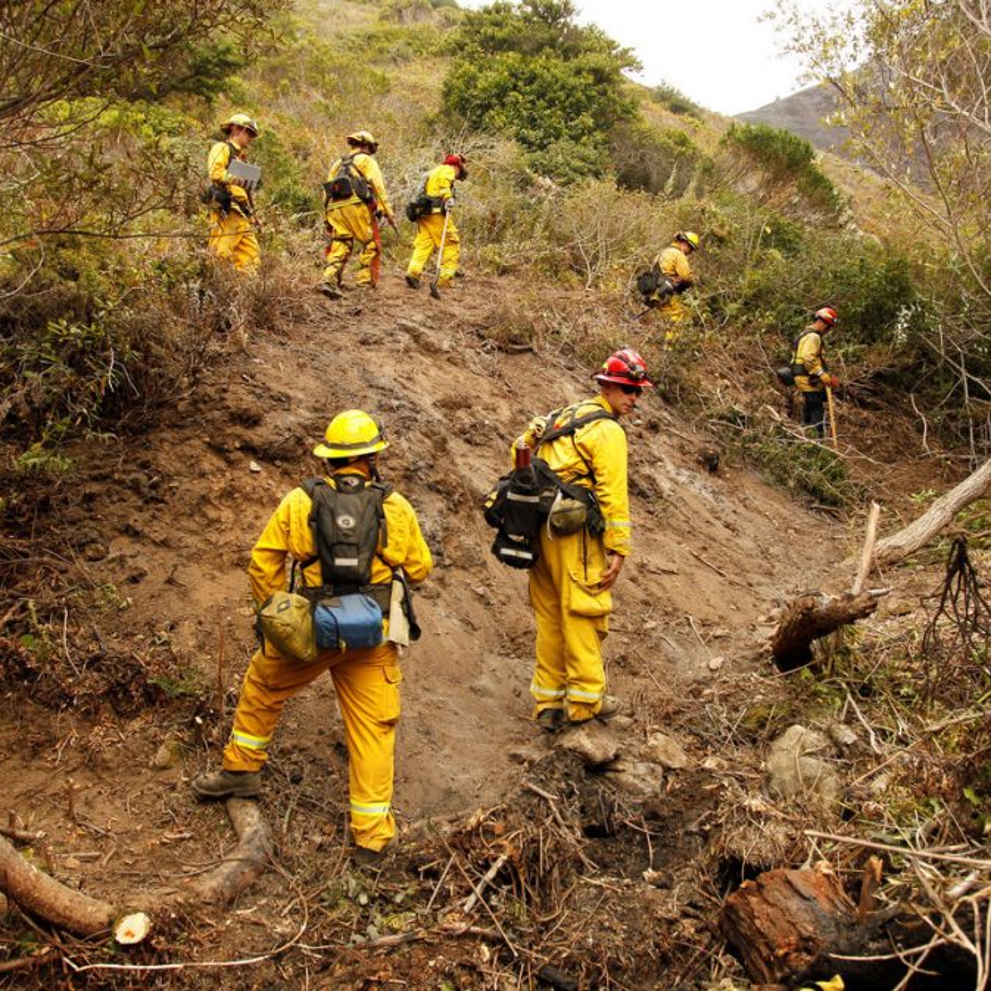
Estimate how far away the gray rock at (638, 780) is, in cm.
503.5
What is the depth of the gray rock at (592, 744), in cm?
517.2
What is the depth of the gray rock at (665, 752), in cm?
530.9
